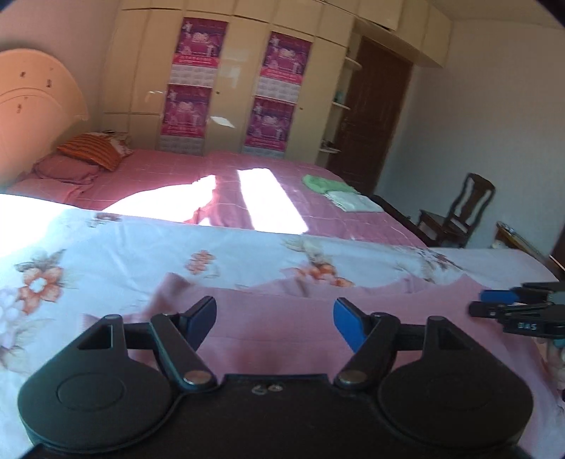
The depth of the wooden chair @ x=463, y=208 is two hundred ten centimetres.
The straight-line distance between the wooden chair @ x=463, y=208 and the pink knitted sweater @ x=282, y=317 is two hundred sixty-five centimetres.
The Euclidean distance from the floral sheet @ x=123, y=254 to the spot at pixel x=409, y=93 measures three hundred sixty-seven centimetres.
Of the pink knitted sweater @ x=282, y=317 and the spot at pixel x=409, y=93, the camera is farther from the spot at pixel x=409, y=93.
The range from the camera to the spot at pixel x=496, y=230 is one hundred sixty-eight centimetres.
Along the camera's viewing axis, the floral sheet @ x=123, y=254 is twenty-four centimetres out.
